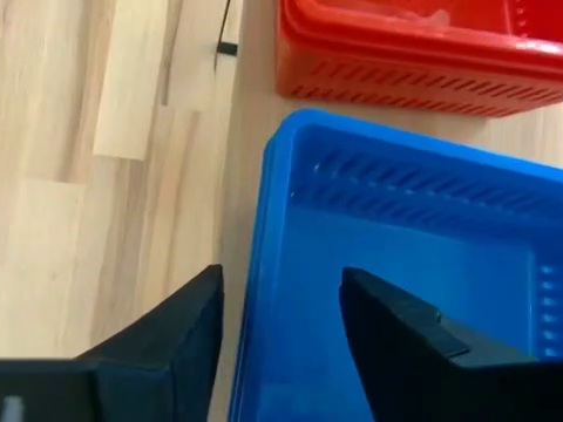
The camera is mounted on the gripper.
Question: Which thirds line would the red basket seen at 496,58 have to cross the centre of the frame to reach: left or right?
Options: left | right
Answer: left

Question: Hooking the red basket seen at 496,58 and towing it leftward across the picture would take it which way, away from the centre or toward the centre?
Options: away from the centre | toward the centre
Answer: toward the centre

